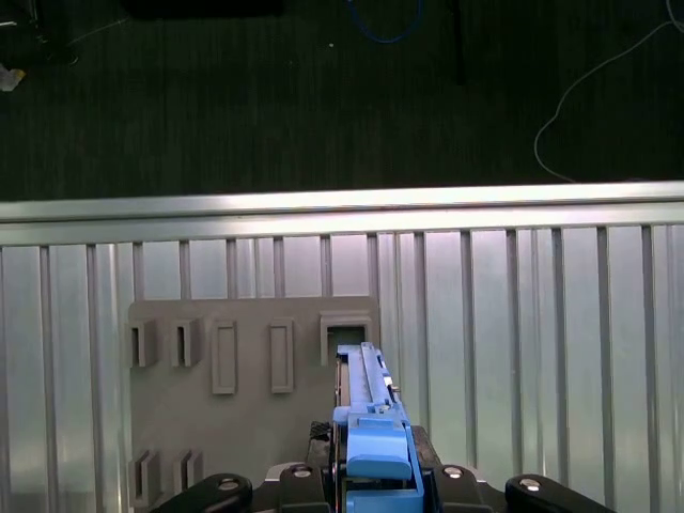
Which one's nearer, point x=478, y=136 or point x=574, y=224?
Point x=574, y=224.
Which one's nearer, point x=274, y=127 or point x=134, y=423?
Point x=134, y=423.
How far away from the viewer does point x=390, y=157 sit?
About 117.5 cm.
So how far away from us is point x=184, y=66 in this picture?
About 116.3 cm.
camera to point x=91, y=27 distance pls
About 115.8 cm.
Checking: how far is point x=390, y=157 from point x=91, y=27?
About 90.5 cm.
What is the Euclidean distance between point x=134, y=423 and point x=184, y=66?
About 109.1 cm.
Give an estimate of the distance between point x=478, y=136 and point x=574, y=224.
About 90.1 cm.
